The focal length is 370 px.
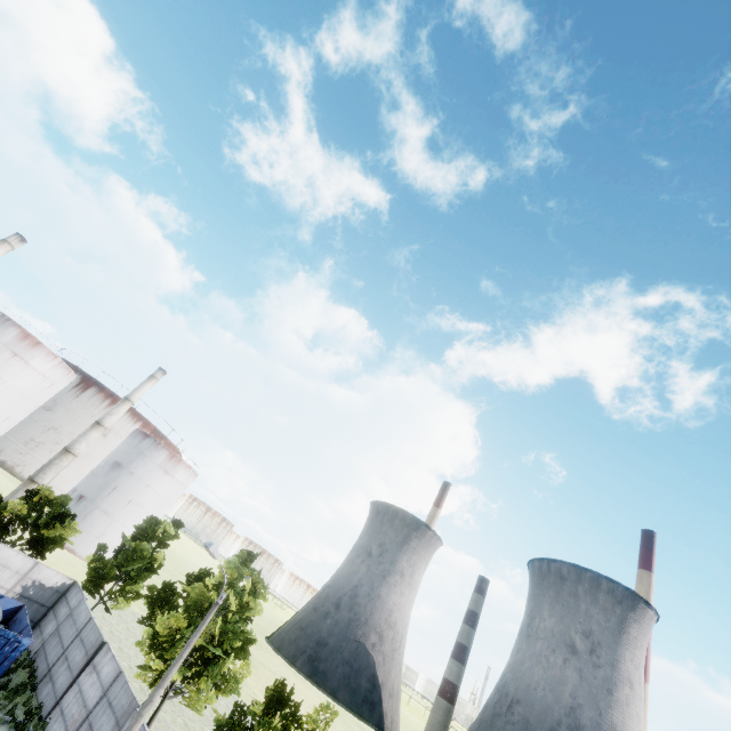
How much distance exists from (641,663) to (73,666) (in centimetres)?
9139

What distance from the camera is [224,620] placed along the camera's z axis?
19.9 m

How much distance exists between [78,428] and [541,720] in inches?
4113

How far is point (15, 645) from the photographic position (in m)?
18.5

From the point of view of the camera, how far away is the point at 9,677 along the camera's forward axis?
19672 millimetres

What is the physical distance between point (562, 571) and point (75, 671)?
84823 millimetres

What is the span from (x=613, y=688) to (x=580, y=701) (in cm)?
680

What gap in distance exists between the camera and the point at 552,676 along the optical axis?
65.6 m

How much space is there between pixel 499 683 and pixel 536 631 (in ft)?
40.1

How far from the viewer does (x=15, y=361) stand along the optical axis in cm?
4516

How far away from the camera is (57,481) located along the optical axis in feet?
250

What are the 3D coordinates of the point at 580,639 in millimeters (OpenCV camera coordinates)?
(40130, 50987, 68125)

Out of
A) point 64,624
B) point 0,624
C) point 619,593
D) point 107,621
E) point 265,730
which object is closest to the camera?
point 265,730

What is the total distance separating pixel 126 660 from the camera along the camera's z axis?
3062 cm

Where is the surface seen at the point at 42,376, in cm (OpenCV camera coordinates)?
(-4213, 142, 4772)

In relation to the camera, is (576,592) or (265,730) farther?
(576,592)

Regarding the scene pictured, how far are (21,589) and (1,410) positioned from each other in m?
32.2

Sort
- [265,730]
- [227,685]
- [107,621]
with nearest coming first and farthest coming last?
[265,730] < [227,685] < [107,621]

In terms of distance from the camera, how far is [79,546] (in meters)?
49.8

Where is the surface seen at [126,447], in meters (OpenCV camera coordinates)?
(-37.75, 12.88, 57.66)

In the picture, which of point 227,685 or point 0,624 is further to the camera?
point 0,624

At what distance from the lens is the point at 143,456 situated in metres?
56.7

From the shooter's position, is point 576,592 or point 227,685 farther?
point 576,592
